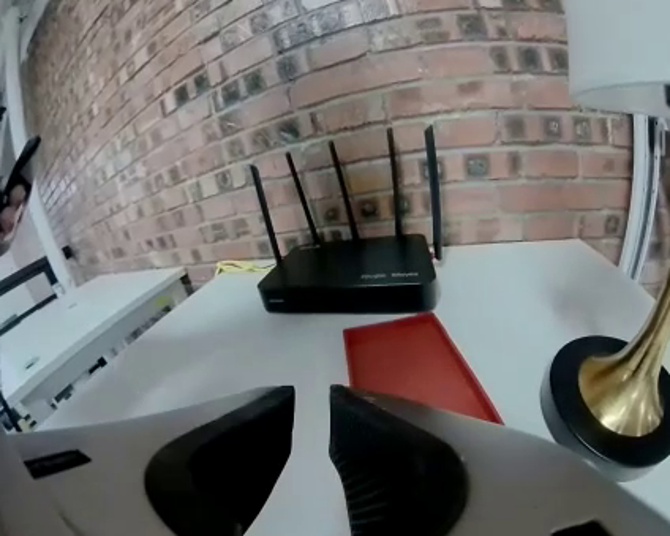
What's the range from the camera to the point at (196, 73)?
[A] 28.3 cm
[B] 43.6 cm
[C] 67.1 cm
[B] 43.6 cm
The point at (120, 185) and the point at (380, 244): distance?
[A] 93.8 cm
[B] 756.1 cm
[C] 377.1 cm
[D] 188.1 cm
[A] 93.8 cm
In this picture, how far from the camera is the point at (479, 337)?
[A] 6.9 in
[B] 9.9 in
[B] 9.9 in
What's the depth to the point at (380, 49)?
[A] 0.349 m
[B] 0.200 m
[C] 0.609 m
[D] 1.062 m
[A] 0.349 m
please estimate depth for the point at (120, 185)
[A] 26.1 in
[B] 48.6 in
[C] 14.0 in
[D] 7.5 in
[A] 26.1 in
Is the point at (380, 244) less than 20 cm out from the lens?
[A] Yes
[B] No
[B] No
